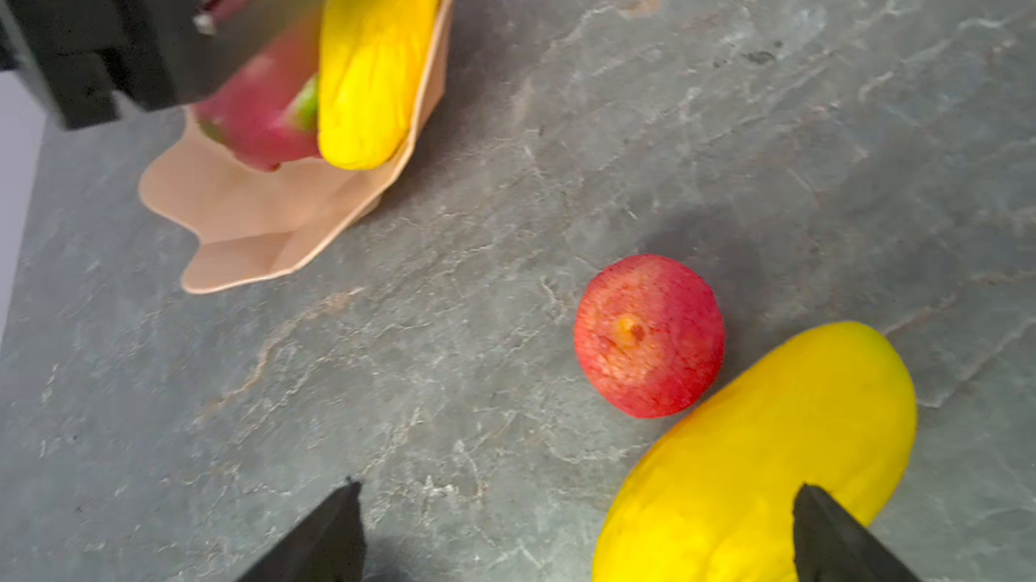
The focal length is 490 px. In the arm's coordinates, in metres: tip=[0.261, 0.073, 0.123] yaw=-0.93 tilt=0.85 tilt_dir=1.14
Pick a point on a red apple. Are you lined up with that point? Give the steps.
Red apple: pixel (649, 327)
Going straight down, the gripper lands at: (674, 457)
Error right in the image ~ -0.006 m
Error up in the image ~ 0.037 m
Image right, in the arm's axes = (cos(yaw), sin(yaw)) = (cos(-0.93), sin(-0.93)) = (0.598, -0.802)
Image up, in the arm's axes = (-sin(yaw), cos(yaw)) = (0.802, 0.598)
Move = error right * image right + error up * image up = -0.006 * (0.598, -0.802) + 0.037 * (0.802, 0.598) = (0.026, 0.027) m
New position = tip + move = (0.261, 0.073) + (0.026, 0.027) = (0.287, 0.100) m
Length of the move = sqrt(0.026**2 + 0.027**2) = 0.037 m
Lined up (within 0.02 m)? 0.037 >= 0.02, so no
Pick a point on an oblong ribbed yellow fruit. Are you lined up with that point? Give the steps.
Oblong ribbed yellow fruit: pixel (810, 419)
Going straight down, the gripper lands at: (674, 457)
Error right in the image ~ 0.039 m
Error up in the image ~ 0.012 m
Image right, in the arm's axes = (cos(yaw), sin(yaw)) = (cos(-0.93), sin(-0.93)) = (0.598, -0.802)
Image up, in the arm's axes = (-sin(yaw), cos(yaw)) = (0.802, 0.598)
Move = error right * image right + error up * image up = 0.039 * (0.598, -0.802) + 0.012 * (0.802, 0.598) = (0.033, -0.024) m
New position = tip + move = (0.261, 0.073) + (0.033, -0.024) = (0.294, 0.049) m
Length of the move = sqrt(0.033**2 + (-0.024)**2) = 0.041 m
Lined up (within 0.02 m)? 0.041 >= 0.02, so no
